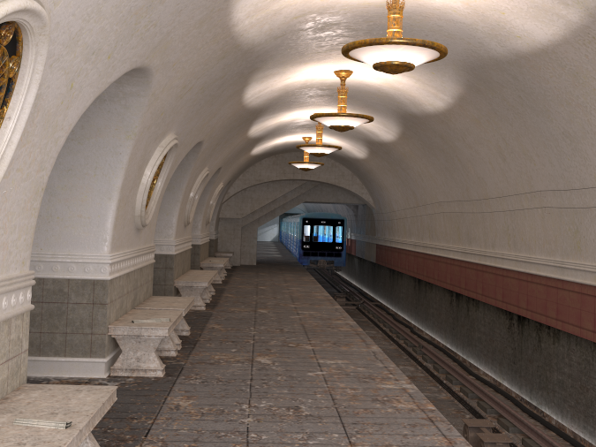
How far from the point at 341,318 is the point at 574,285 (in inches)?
175

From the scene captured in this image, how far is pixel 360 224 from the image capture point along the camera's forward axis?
3202cm

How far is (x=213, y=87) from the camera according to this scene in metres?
9.55

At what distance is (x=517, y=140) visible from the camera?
1086 cm

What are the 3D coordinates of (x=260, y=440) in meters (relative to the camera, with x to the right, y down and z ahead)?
(-0.27, 1.59, 5.86)

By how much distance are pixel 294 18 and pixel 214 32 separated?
1.47 metres

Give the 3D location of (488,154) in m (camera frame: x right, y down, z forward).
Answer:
(3.03, -1.10, 12.38)

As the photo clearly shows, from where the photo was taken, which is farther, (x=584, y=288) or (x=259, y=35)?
(x=584, y=288)

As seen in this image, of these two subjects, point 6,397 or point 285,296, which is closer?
point 6,397

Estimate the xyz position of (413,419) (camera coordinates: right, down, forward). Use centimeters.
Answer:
(97, 164, 665)

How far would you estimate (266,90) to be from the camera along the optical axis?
1244 centimetres

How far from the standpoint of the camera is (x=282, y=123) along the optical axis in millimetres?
17833

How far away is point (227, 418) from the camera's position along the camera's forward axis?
647 cm

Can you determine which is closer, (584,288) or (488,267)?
(584,288)

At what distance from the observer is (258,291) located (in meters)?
18.2

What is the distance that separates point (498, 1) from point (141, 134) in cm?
377

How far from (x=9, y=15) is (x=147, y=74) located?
3366 mm

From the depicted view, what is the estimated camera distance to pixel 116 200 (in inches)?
311

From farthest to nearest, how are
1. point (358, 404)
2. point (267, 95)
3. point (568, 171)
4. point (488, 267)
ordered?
1. point (488, 267)
2. point (267, 95)
3. point (568, 171)
4. point (358, 404)

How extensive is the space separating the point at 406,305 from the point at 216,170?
7393mm

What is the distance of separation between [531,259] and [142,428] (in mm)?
7380

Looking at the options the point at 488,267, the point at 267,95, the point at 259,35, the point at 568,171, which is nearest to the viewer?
the point at 259,35

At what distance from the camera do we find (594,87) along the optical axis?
7898mm
